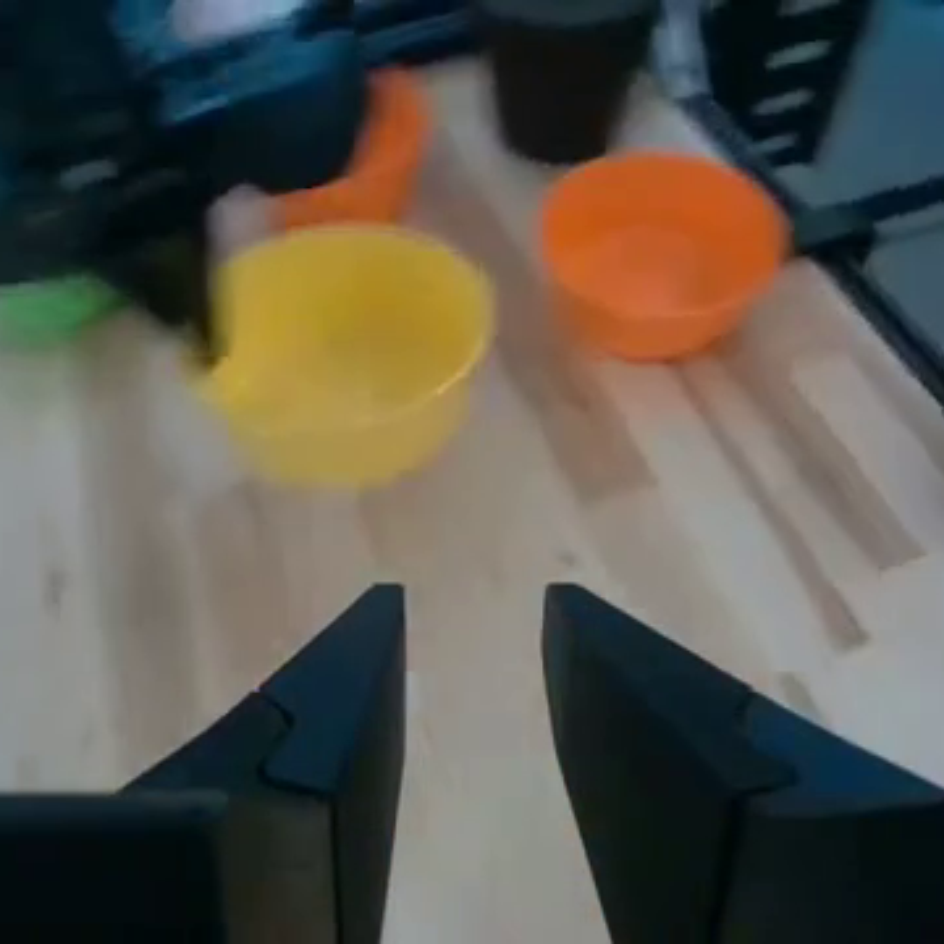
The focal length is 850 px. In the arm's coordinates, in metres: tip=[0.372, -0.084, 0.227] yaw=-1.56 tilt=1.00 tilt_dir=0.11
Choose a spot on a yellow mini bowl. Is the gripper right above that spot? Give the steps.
Yellow mini bowl: pixel (352, 302)
Spot straight below the gripper: (530, 932)
Error right in the image ≈ -0.056 m
Error up in the image ≈ 0.236 m
Image right, in the arm's axes = (cos(yaw), sin(yaw)) = (cos(-1.56), sin(-1.56)) = (0.011, -1.000)
Image up, in the arm's axes = (-sin(yaw), cos(yaw)) = (1.000, 0.011)
Move = error right × image right + error up × image up = -0.056 × (0.011, -1.000) + 0.236 × (1.000, 0.011) = (0.235, 0.059) m
Goal = tip + move = (0.372, -0.084) + (0.235, 0.059) = (0.607, -0.025) m
Length of the move = √(0.235² + 0.059²) = 0.242 m
Lined up (within 0.02 m)? 0.242 ≥ 0.02, so no
